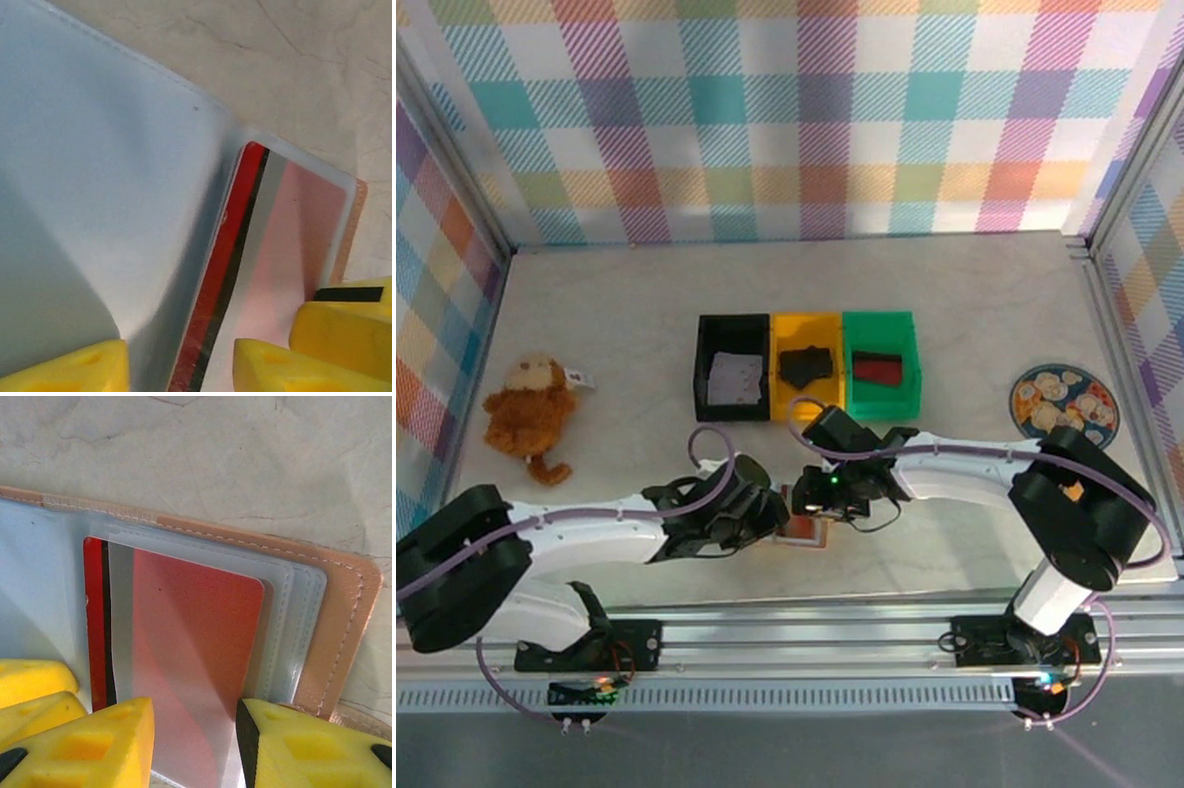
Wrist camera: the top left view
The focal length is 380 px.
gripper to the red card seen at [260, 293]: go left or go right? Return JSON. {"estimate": "right"}
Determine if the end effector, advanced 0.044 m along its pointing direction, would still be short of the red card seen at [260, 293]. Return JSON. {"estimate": false}
